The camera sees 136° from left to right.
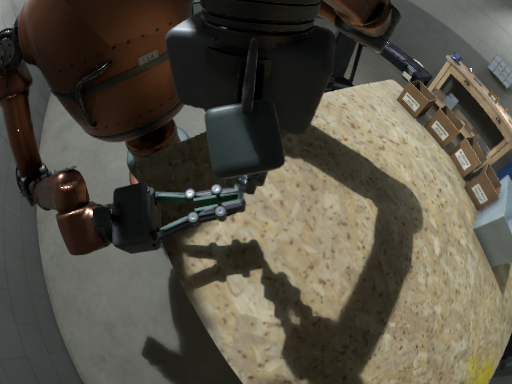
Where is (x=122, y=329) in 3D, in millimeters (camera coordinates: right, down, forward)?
(-812, 836, 952)

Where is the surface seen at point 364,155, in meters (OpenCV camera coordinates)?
(0.281, -0.094, 0.507)

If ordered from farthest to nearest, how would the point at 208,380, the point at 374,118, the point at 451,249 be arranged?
1. the point at 208,380
2. the point at 374,118
3. the point at 451,249

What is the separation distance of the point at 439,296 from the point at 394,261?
0.188 meters

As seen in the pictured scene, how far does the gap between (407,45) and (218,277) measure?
4258 millimetres

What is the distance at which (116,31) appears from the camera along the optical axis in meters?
0.243

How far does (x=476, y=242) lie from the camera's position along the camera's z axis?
427 millimetres

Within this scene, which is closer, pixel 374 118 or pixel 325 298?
pixel 325 298

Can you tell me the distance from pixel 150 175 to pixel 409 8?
4280 mm

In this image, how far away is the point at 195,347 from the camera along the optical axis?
3.207 ft

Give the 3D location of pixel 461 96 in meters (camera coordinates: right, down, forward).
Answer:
(3.197, -1.486, 2.033)

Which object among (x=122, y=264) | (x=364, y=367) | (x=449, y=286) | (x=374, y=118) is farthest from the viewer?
(x=122, y=264)

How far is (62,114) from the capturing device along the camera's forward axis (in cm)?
164.4

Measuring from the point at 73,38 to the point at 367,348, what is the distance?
0.776 meters

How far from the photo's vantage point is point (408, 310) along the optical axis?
0.339m

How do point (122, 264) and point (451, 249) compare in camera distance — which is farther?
point (122, 264)

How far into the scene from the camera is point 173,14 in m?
0.301

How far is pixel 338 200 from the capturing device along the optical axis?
1.445 ft

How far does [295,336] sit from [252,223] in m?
0.224

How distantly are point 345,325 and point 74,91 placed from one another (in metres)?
0.699

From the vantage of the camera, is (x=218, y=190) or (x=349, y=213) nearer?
(x=218, y=190)

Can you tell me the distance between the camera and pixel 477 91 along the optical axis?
1486 mm

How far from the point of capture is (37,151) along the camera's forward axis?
13.59 inches
